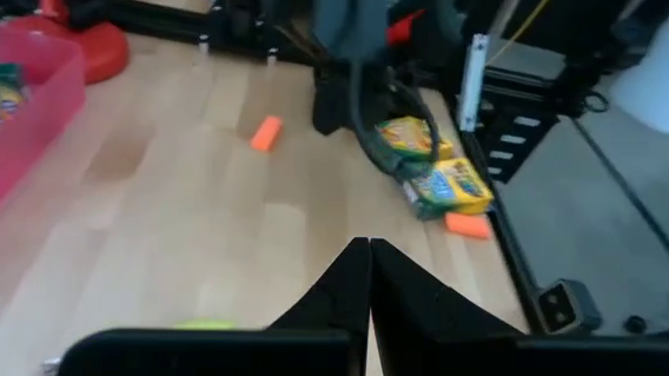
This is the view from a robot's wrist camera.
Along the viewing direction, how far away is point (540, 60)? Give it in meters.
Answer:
3.144 meters.
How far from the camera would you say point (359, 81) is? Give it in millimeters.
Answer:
332 millimeters.
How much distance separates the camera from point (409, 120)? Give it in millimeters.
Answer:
544 millimeters.
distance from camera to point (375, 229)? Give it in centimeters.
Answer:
43.2 centimeters.
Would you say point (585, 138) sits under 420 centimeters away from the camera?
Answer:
Yes.
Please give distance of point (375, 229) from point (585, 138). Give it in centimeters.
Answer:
261.8 centimeters.
